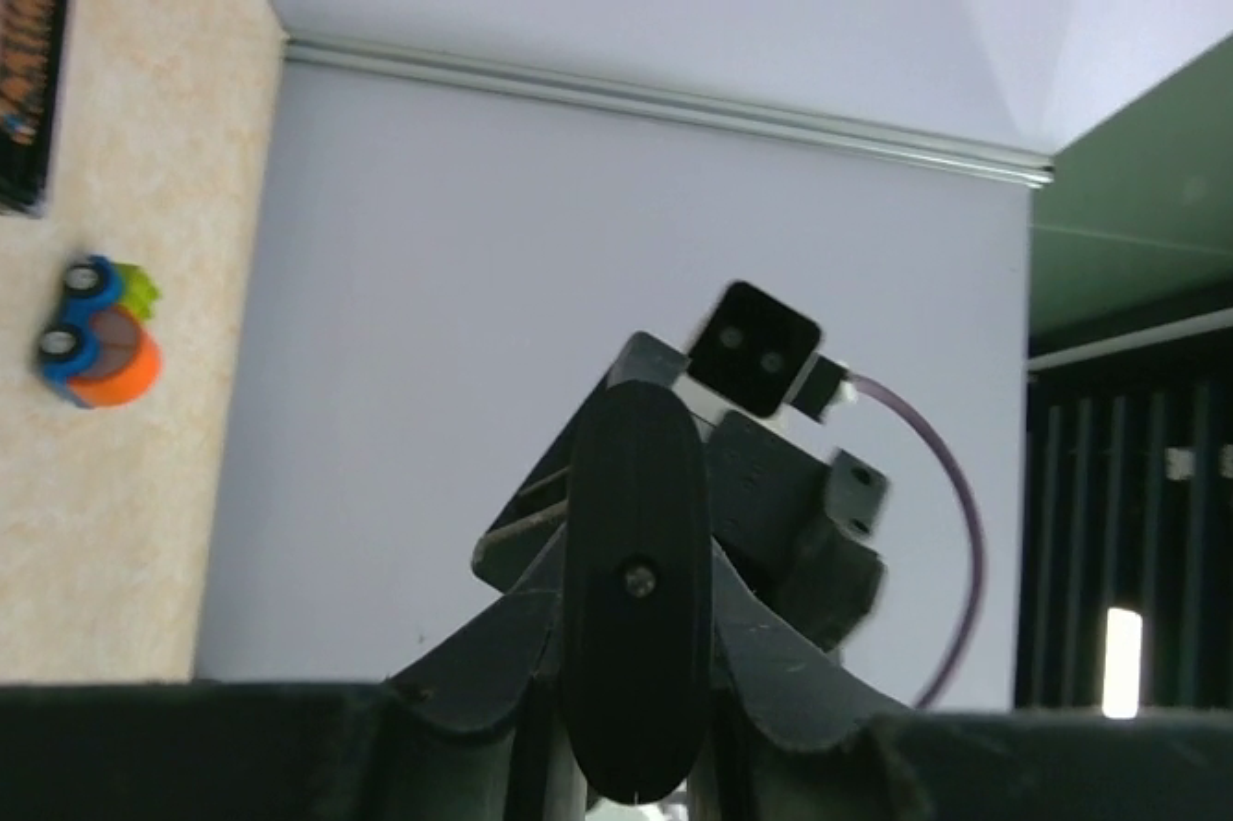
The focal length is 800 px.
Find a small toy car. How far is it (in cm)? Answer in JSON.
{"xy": [100, 360], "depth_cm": 51.3}
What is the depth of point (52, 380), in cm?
50.3
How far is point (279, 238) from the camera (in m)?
0.91
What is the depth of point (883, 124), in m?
0.99
